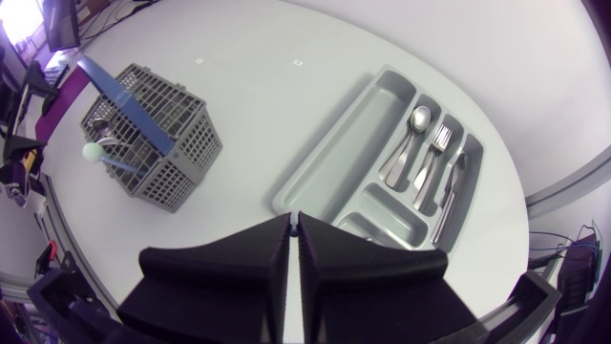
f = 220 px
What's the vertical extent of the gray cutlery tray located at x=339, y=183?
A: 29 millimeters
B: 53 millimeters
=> B
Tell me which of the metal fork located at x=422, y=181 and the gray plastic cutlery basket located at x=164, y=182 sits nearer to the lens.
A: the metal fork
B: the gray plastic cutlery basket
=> B
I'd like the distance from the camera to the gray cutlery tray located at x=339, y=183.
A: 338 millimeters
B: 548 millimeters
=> A
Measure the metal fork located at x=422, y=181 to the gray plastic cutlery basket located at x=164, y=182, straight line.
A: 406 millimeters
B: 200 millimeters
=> A
